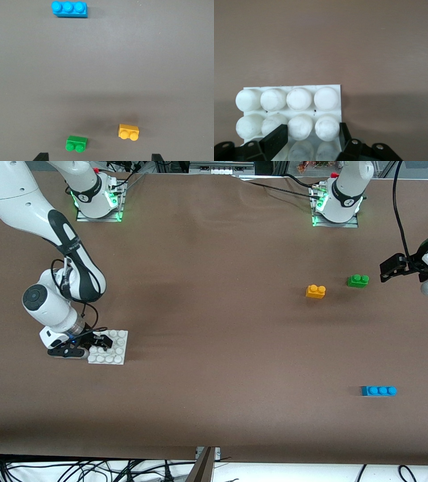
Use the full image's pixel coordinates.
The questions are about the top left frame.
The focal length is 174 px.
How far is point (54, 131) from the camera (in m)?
0.594
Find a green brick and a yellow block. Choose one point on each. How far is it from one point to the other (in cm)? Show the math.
Green brick: at (76, 144), depth ≈ 56.0 cm
Yellow block: at (128, 131), depth ≈ 55.6 cm
Gap in the image plane ≈ 17.3 cm
Depth gap = 56.0 − 55.6 = 0.4 cm
Total distance = √(gap in the image plane² + depth gap²) = √(17.3² + 0.4²) = 17.3 cm
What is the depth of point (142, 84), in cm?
56.3
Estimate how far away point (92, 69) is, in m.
0.554
